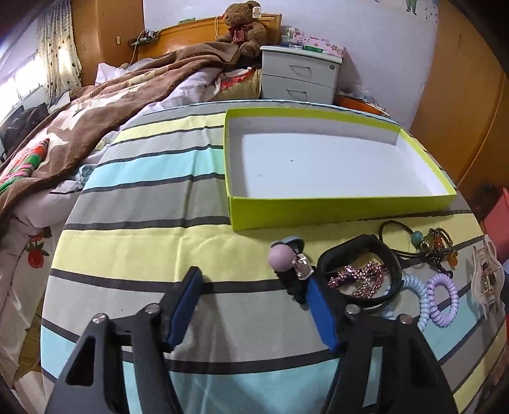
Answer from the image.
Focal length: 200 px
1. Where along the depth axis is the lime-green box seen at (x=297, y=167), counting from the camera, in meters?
Depth: 0.188 meters.
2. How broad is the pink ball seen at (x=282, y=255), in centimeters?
Roughly 1.4 centimeters.
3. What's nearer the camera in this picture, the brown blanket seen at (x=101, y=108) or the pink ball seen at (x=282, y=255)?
The pink ball is closer.
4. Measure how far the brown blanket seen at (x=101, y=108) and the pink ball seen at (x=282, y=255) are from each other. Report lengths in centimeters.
It's about 74.3 centimeters.
